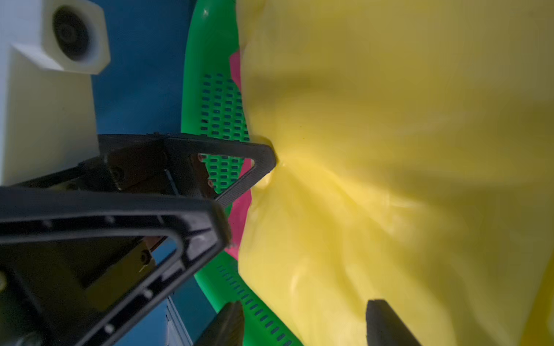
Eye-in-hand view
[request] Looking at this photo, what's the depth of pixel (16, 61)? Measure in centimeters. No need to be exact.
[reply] Around 10 centimetres
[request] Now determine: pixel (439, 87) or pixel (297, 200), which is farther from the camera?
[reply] Pixel (297, 200)
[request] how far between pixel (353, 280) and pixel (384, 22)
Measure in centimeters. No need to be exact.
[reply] Around 11 centimetres
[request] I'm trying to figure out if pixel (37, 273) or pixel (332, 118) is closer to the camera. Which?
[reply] Pixel (37, 273)
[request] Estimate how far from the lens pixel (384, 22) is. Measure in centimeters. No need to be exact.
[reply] Around 10 centimetres
